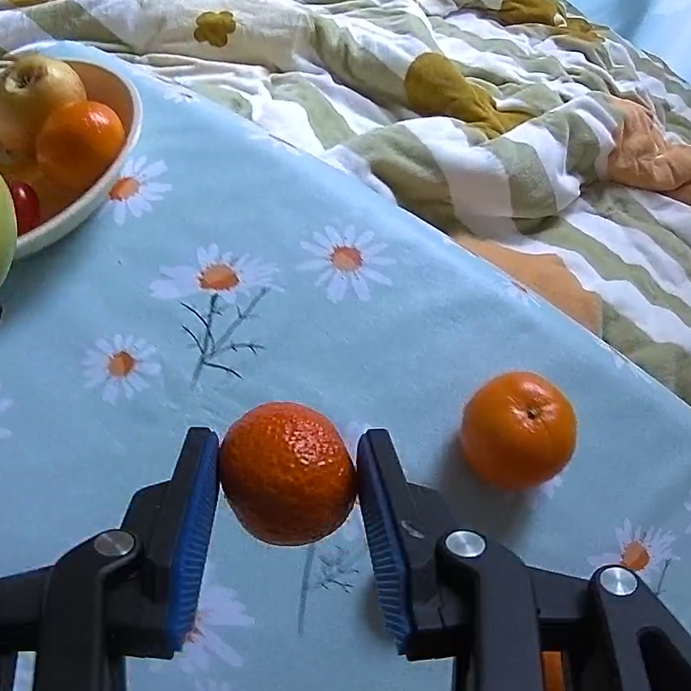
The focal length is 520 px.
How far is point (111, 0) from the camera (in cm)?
70.6
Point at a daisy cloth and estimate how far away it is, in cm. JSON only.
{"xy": [237, 273], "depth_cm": 29.5}
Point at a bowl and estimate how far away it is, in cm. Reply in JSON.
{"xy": [105, 86], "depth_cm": 33.8}
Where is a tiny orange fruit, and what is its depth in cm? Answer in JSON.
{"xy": [289, 479], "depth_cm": 10.9}
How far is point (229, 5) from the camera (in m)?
0.692
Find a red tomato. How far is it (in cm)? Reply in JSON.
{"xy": [35, 208], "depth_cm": 28.8}
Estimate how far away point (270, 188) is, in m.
0.329
